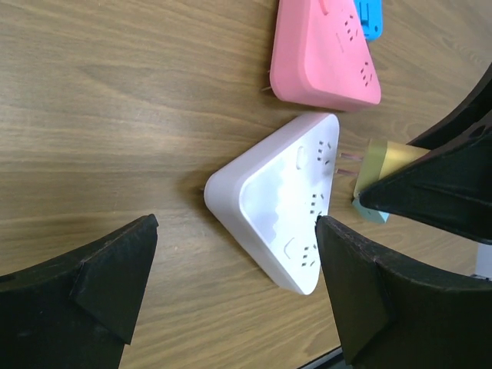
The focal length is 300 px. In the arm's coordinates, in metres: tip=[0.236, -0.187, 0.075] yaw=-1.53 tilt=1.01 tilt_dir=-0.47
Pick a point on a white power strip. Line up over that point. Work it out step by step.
White power strip: pixel (269, 195)
Spot straight below the gripper: (178, 208)
Error right in the picture ≈ 0.041 m
Error up in the picture ≈ 0.009 m
Picture right, in the arm's axes = (cos(yaw), sin(yaw)) = (cos(-1.53), sin(-1.53)) = (0.041, -0.999)
Picture up, in the arm's axes = (-sin(yaw), cos(yaw)) = (0.999, 0.041)
Move = error right × picture right + error up × picture up = 0.041 × (0.041, -0.999) + 0.009 × (0.999, 0.041) = (0.011, -0.041) m
Target = tip + move = (0.236, -0.187) + (0.011, -0.041) = (0.247, -0.228) m
Length of the move = √(0.011² + (-0.041)²) = 0.042 m
Lined up already (within 0.02 m)? 0.042 ≥ 0.02, so no
